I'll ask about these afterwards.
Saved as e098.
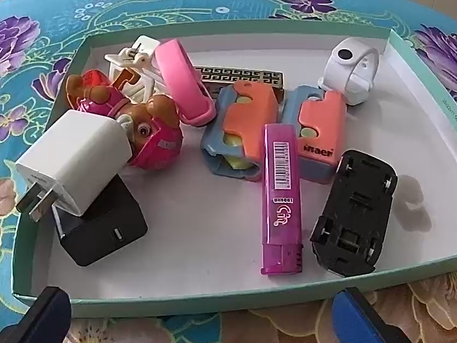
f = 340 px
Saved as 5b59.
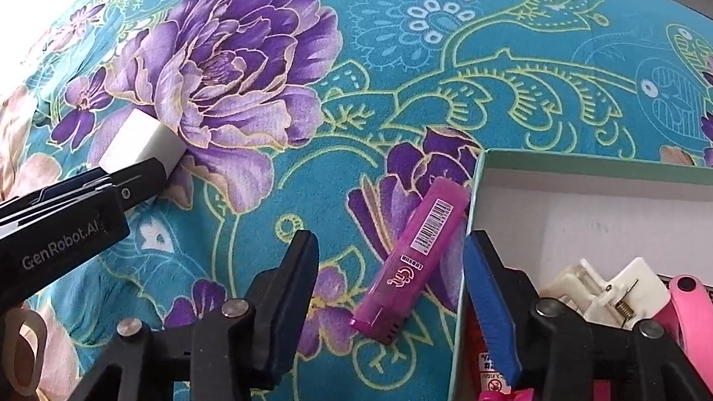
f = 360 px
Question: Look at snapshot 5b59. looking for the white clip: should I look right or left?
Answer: right

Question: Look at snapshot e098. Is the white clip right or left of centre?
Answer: left

